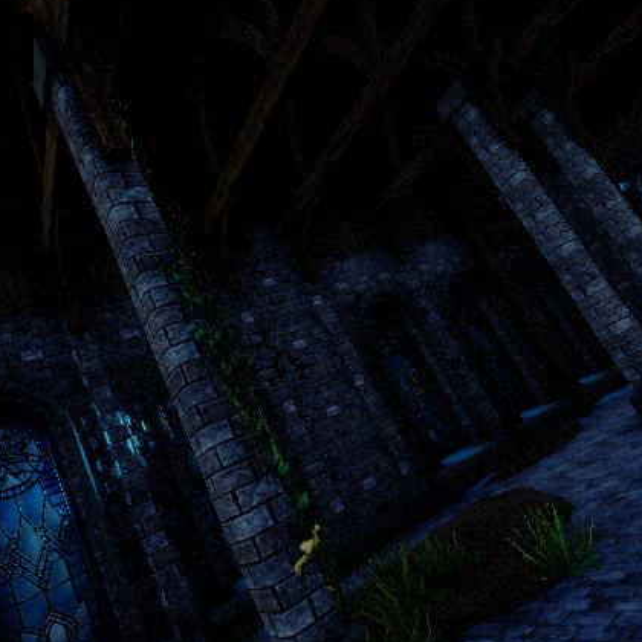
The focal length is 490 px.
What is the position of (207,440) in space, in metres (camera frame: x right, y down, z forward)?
(-0.99, 1.04, 4.09)

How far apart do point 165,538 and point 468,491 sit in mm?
6205

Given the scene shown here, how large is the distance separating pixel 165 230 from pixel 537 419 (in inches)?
402

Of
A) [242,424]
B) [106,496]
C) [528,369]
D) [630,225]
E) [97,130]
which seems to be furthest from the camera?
[528,369]

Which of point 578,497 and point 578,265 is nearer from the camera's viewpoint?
point 578,497

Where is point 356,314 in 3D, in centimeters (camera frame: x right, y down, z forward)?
(76, -13, 1108)

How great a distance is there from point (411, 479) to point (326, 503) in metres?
2.06

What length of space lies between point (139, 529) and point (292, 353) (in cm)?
432

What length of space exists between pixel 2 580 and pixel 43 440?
1930 mm

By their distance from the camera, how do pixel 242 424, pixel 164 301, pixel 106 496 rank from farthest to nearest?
pixel 106 496, pixel 164 301, pixel 242 424

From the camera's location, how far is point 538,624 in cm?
380

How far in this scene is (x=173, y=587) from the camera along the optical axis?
662 centimetres

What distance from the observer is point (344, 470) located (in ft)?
29.7

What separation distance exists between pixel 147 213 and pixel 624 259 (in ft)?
51.1

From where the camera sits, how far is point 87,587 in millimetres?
6478

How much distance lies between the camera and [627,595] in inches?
145

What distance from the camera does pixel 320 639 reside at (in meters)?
3.72

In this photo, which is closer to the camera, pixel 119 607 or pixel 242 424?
pixel 242 424

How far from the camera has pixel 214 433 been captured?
13.5 feet

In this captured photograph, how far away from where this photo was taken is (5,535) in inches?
247

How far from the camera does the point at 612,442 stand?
865 cm

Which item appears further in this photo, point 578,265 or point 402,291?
point 402,291

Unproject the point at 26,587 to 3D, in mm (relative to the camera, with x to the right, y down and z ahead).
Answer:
(-3986, 3611, 6121)
